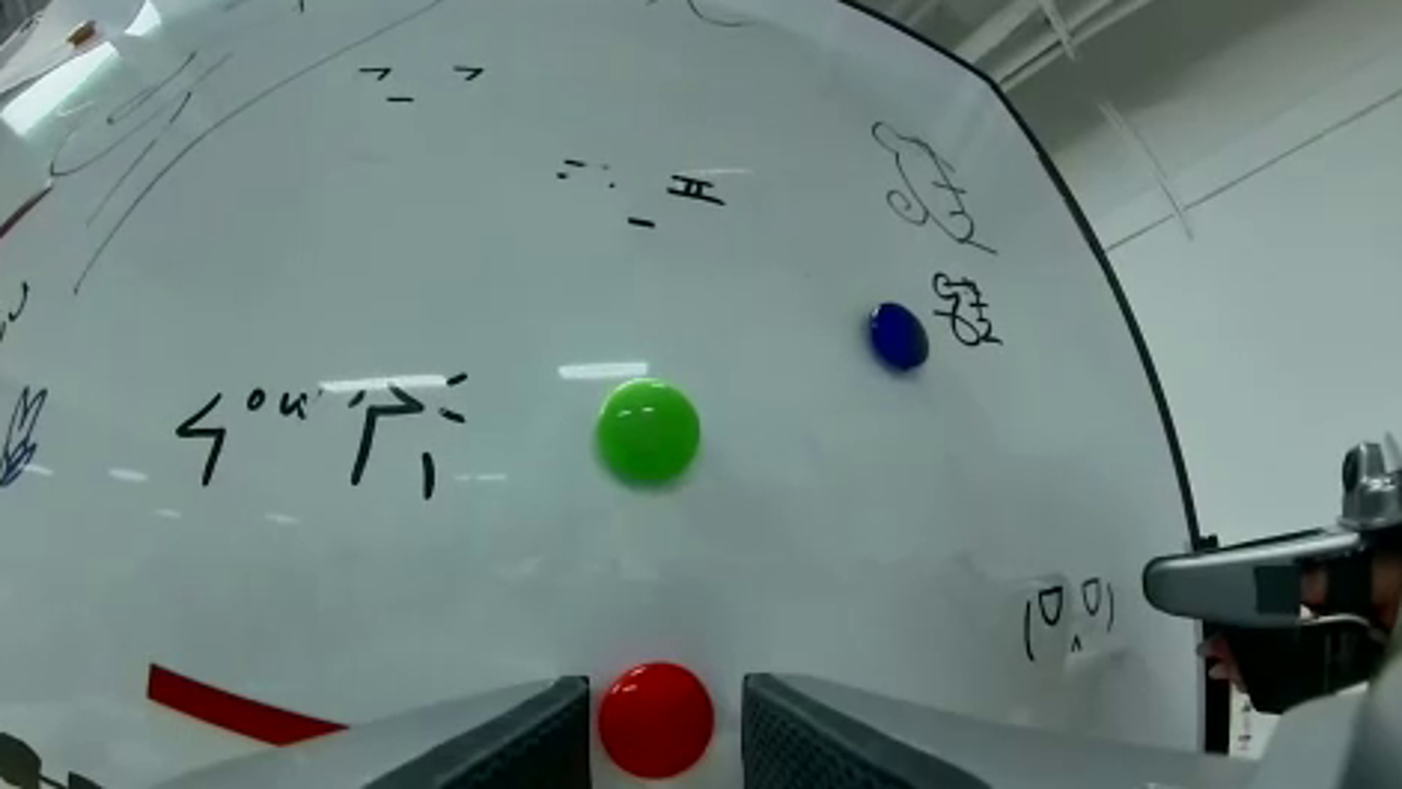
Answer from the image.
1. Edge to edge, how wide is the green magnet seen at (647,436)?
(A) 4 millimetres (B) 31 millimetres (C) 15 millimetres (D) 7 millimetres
(B) 31 millimetres
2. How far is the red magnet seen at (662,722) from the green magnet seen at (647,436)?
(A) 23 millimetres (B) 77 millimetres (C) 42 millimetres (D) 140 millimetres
(B) 77 millimetres
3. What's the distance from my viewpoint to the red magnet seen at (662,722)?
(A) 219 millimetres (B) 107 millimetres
(B) 107 millimetres
